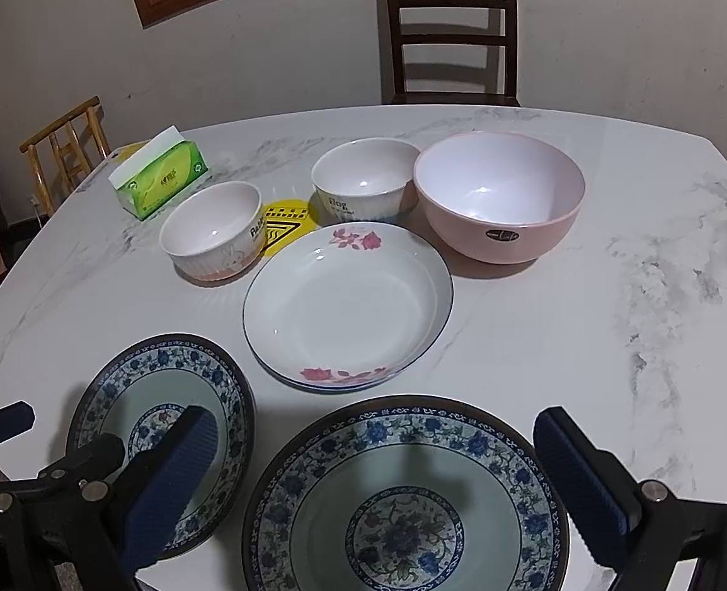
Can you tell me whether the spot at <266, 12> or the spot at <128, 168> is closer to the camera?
The spot at <128, 168>
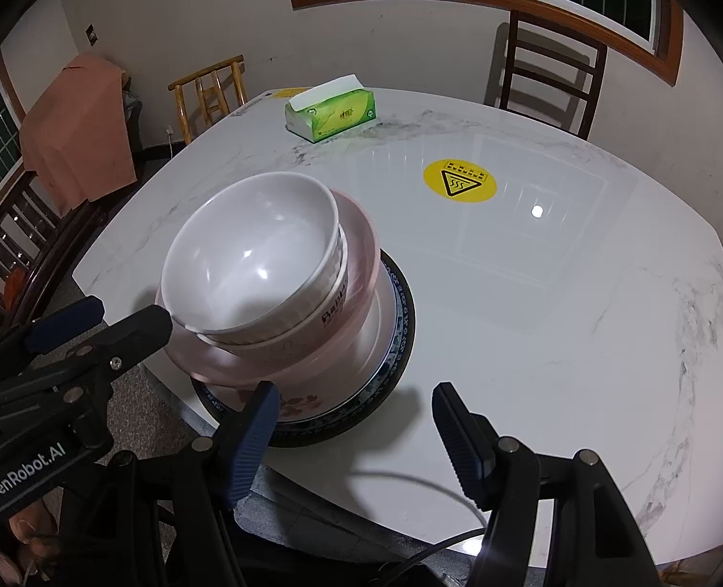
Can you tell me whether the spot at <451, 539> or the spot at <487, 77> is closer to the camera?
The spot at <451, 539>
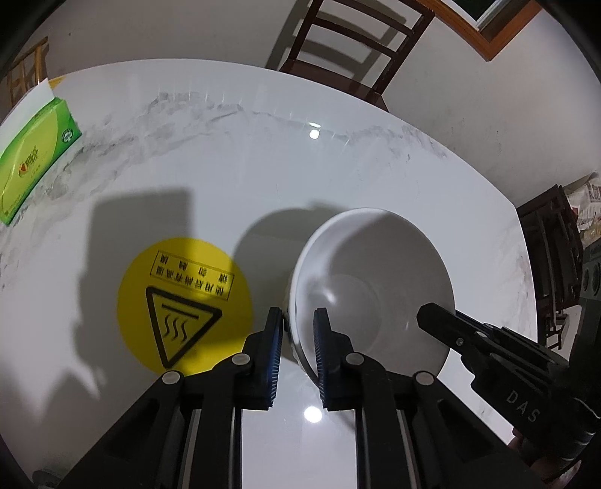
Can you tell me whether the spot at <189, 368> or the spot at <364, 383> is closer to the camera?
The spot at <364, 383>
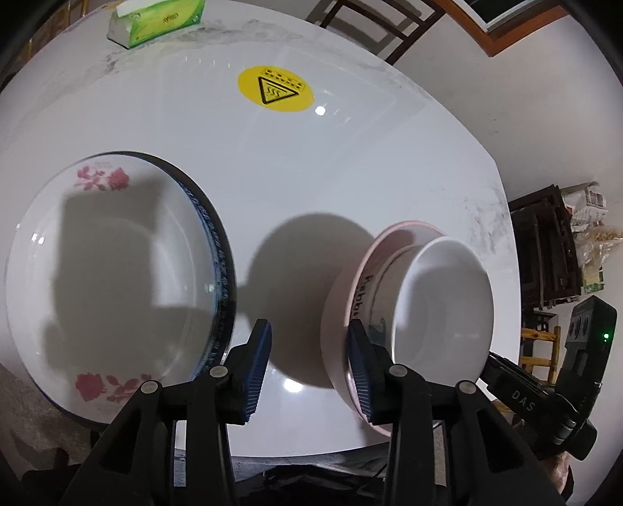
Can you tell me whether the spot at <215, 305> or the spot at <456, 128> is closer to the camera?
The spot at <215, 305>
